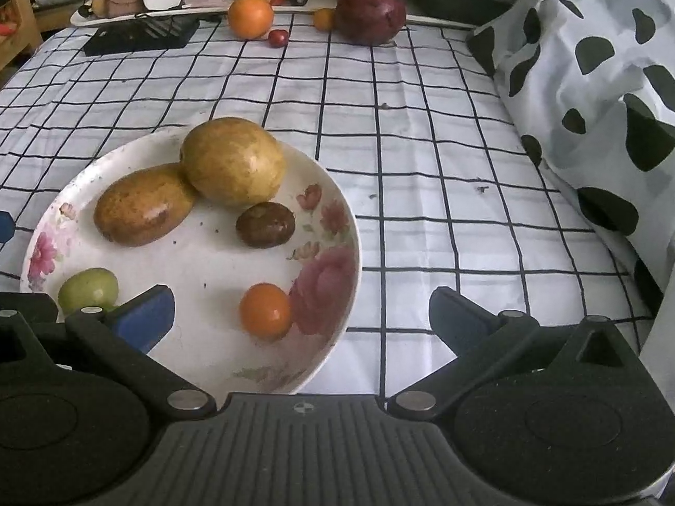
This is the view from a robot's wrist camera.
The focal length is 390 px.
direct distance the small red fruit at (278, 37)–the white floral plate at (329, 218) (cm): 25.3
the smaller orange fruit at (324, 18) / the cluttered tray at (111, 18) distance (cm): 29.4
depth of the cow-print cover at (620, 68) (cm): 26.6
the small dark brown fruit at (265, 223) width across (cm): 3.5
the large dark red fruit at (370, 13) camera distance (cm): 36.3
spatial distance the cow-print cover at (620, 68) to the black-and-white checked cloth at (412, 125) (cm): 22.8
